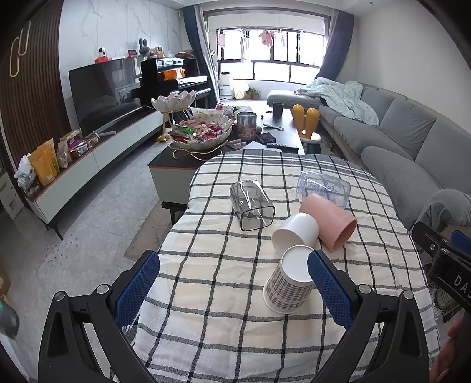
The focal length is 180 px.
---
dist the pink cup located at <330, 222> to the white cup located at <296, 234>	7.6 centimeters
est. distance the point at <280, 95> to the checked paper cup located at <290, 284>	254.9 centimeters
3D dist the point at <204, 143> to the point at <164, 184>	26.9 centimeters
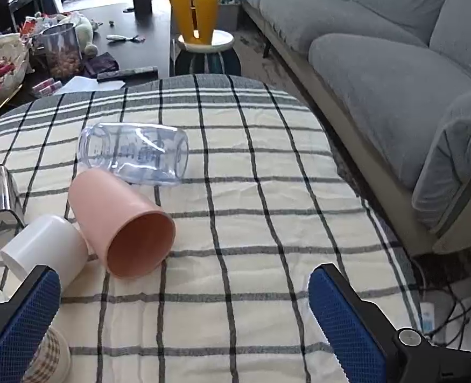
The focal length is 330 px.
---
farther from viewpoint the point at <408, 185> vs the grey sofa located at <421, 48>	the grey sofa located at <421, 48>
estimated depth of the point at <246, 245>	32.0 centimeters
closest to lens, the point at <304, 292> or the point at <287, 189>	the point at <304, 292>
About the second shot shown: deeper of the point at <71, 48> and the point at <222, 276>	the point at <71, 48>
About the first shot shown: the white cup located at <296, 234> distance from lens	24.5 centimeters
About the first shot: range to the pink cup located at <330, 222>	26.9 centimeters
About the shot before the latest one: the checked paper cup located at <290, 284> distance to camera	17.4 centimeters
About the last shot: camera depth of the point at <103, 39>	97.8 centimeters
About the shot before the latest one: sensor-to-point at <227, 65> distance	363.7 centimeters
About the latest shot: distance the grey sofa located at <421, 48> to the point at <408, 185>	75.2 centimeters
